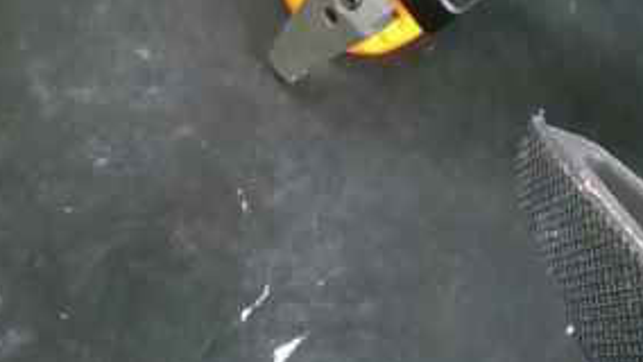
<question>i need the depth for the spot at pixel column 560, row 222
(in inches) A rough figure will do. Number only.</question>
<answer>5</answer>
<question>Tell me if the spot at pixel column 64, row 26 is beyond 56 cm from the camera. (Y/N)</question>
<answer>N.</answer>
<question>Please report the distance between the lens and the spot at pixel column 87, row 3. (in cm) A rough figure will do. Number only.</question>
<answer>30</answer>
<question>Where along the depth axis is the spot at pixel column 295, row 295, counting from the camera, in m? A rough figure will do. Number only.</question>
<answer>0.27</answer>
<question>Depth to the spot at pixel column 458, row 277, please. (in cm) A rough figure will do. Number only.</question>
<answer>31</answer>
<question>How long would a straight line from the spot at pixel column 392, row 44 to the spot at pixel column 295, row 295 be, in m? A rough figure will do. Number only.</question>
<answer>0.12</answer>
